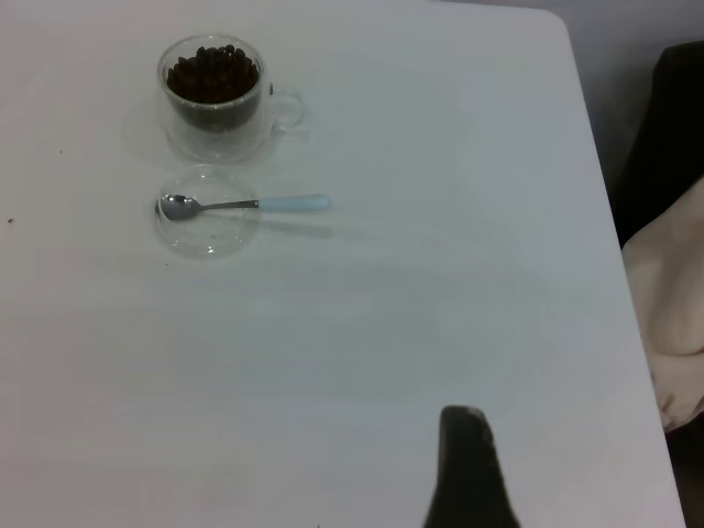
I'm trying to figure out if the surface at column 649, row 240 or the spoon at column 243, row 204 is closer to the camera. Which?
1: the surface at column 649, row 240 2: the spoon at column 243, row 204
2: the spoon at column 243, row 204
Range to the surface at column 293, row 402?
1: 221 millimeters 2: 1024 millimeters 3: 476 millimeters
3: 476 millimeters
If I'm looking through this camera, how far away is the surface at column 124, row 484?
1: 848 millimeters 2: 1641 millimeters 3: 438 millimeters 4: 226 millimeters
3: 438 millimeters
What's the distance to the surface at column 26, row 88 from the camera position?
1: 927 millimeters 2: 1438 millimeters 3: 385 millimeters 4: 597 millimeters
4: 597 millimeters
How far is the surface at column 649, row 240 away from the spoon at column 243, row 204?
1: 670 millimeters 2: 471 millimeters
2: 471 millimeters
Compare the depth of the surface at column 572, row 254 and the surface at column 43, row 331. Which is farther?
1: the surface at column 572, row 254 2: the surface at column 43, row 331
1: the surface at column 572, row 254
Estimate the distance from the camera to the surface at column 213, row 376.
1: 905 millimeters 2: 480 millimeters
2: 480 millimeters
